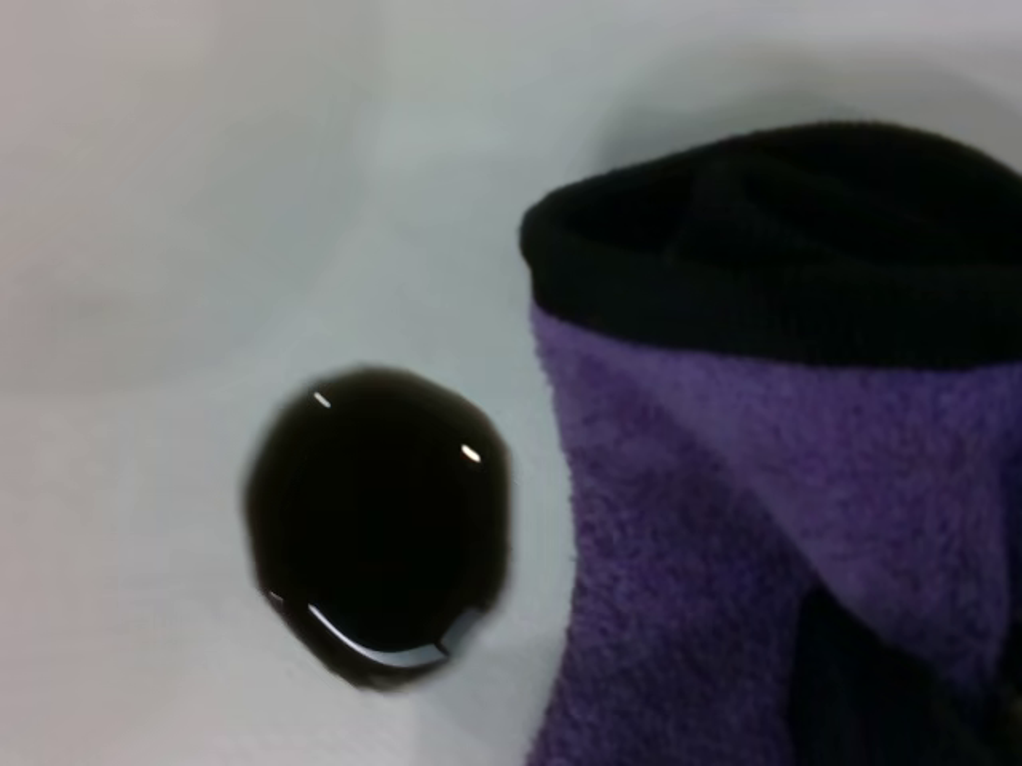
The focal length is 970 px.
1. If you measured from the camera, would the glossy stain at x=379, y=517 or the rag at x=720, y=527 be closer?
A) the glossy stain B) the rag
B)
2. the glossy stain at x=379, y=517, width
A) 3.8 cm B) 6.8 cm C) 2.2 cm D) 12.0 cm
A)
